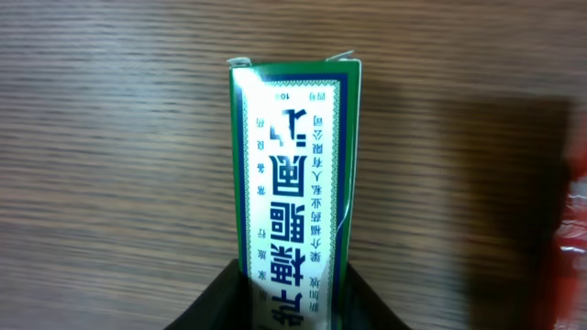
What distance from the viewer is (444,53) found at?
0.304 feet

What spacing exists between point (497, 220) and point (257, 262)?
0.080 metres

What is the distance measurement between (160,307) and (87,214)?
0.149 ft

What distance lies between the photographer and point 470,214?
0.322 feet

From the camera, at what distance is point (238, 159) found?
75 mm

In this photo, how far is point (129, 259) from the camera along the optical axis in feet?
0.370

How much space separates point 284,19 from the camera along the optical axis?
0.096m

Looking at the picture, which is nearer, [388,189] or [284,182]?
[284,182]

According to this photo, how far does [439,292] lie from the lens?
102mm

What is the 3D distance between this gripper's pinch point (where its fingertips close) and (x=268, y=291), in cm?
1.7

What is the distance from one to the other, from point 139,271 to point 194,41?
8.7 cm

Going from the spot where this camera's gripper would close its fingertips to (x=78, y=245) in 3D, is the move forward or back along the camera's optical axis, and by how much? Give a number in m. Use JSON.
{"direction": "forward", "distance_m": 0.020}

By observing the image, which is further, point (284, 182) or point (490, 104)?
point (490, 104)

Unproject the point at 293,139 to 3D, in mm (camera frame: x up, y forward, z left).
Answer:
(6, 70, -1)

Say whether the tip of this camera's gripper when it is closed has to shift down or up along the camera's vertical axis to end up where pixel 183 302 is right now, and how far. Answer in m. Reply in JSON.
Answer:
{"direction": "down", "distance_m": 0.018}

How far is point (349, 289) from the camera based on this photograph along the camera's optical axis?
74 mm

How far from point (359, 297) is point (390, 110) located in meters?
0.058

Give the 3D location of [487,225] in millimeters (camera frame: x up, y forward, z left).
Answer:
(-21, 98, -65)

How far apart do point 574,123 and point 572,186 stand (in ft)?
0.066

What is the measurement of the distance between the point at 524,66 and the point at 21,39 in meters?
0.170

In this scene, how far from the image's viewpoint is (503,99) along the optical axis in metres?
0.093

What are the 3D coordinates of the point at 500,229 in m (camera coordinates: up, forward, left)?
(-0.022, 0.098, -0.070)

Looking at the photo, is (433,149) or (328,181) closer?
(328,181)

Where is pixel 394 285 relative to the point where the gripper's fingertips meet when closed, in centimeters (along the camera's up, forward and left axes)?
(-0.8, 0.9, -3.7)

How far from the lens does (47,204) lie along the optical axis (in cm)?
11.4
